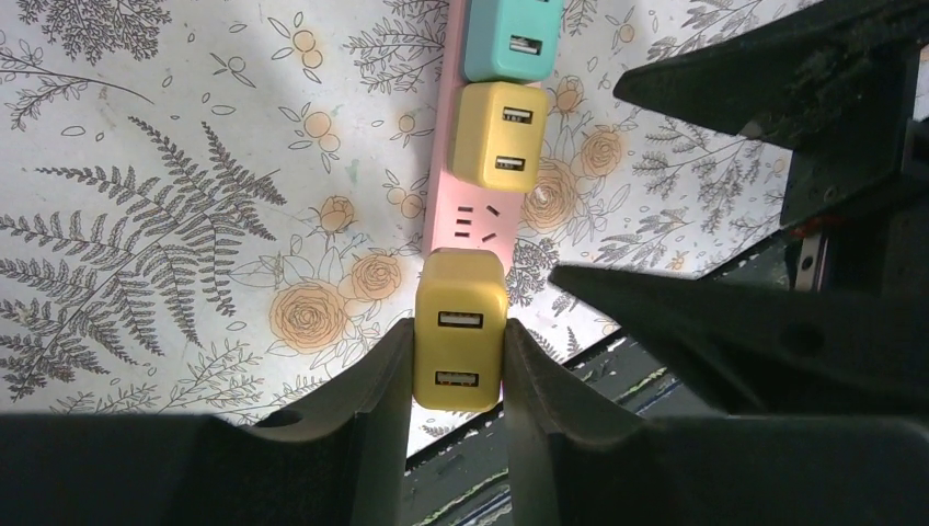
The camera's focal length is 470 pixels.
If a torch held at the camera lights two identical objects, which ends up lit more strongly, the yellow plug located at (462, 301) or the pink power strip?
Answer: The yellow plug.
If the robot must leave behind whichever item appears nearer the top of the photo, which of the pink power strip or the yellow plug does it take?
Answer: The yellow plug.
In a depth map coloured red for near and blue for far, would the yellow plug be redder than the pink power strip?
Answer: Yes.
